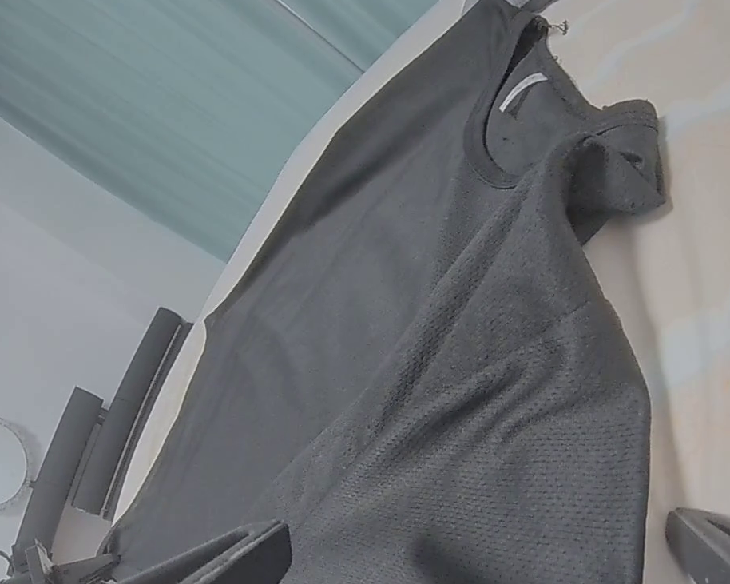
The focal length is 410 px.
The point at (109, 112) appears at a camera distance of 205.4 cm.
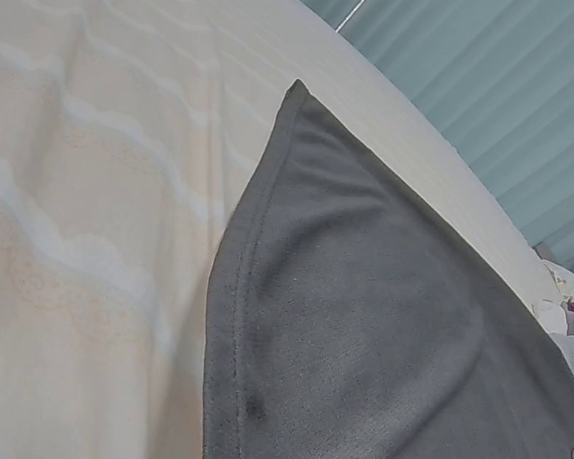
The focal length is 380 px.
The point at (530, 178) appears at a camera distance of 163.1 cm.
